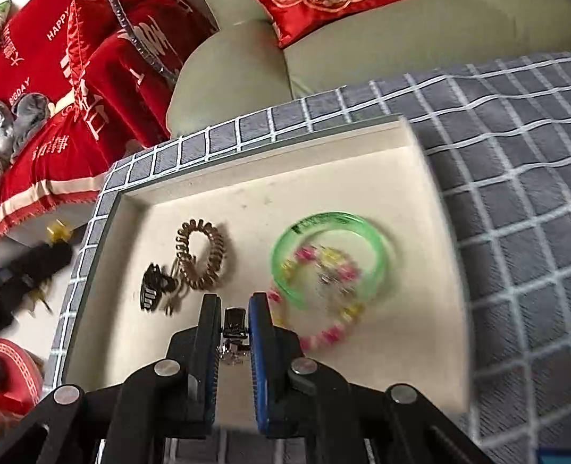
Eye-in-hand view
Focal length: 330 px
Between the surface at column 191, row 214 and the surface at column 372, row 417, what's closest to the camera?
=> The surface at column 372, row 417.
Between the surface at column 458, row 109 and the surface at column 363, row 335, what's closest to the camera?
=> The surface at column 363, row 335.
i need the depth for the surface at column 430, row 92
=> 27.9cm.
Estimate the distance that separates the surface at column 430, row 92 and the surface at column 87, row 269.
=> 40.5cm.
How far into the scene is the surface at column 126, row 265, counting from the camera?
=> 29.7cm.
What's the depth of the surface at column 87, row 269 in this frame?
=> 31.3cm.
In three-dimensional space, how far apart are the surface at column 458, row 109 and the surface at column 191, row 214?
=> 27.2cm.
Give me the direct distance from the surface at column 126, row 265 to the surface at column 372, row 417.
=> 29.2cm.
